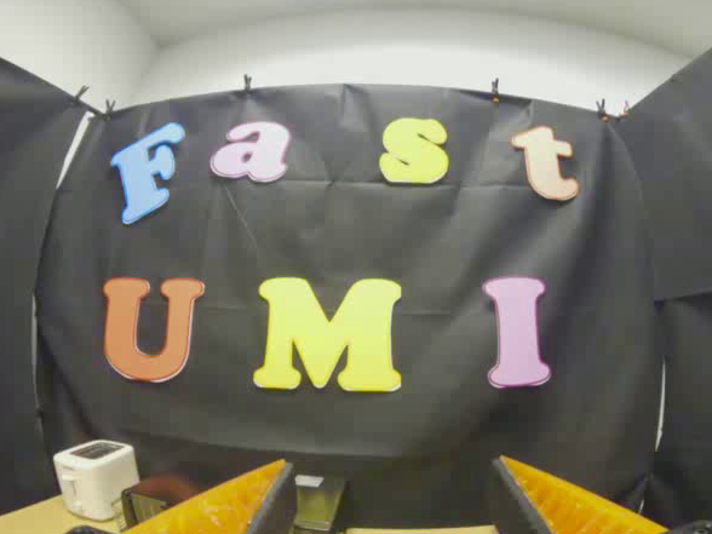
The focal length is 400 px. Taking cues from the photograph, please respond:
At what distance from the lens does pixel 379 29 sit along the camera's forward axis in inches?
69.89

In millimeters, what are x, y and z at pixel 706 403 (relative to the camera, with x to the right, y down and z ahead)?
(846, 341, 598)

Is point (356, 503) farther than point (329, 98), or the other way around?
point (329, 98)

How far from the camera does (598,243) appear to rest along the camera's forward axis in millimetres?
997

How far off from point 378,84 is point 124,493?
57.77 inches

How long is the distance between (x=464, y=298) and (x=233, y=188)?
73.6 centimetres

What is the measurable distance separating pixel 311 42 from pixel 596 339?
1983 mm

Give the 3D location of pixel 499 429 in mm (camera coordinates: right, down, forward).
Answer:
(353, 448, 841)

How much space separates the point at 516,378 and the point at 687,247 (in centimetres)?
64.9

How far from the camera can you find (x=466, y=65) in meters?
1.60

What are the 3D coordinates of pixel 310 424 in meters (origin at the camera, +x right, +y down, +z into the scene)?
(-0.116, 0.426, 0.871)

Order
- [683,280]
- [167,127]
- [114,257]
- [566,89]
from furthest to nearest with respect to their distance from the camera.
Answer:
[566,89], [167,127], [114,257], [683,280]

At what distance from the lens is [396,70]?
61.08 inches

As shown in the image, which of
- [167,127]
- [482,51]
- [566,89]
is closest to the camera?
[167,127]

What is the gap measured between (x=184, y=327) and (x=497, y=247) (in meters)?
0.87

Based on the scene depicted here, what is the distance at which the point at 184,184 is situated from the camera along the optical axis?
1077 millimetres

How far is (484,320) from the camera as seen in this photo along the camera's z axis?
942 millimetres

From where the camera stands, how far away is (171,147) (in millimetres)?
1126

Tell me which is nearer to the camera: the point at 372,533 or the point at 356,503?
the point at 372,533

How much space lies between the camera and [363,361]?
3.046 ft

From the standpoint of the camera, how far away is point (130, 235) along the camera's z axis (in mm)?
1019

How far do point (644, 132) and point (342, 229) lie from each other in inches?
44.47

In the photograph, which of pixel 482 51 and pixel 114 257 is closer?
pixel 114 257
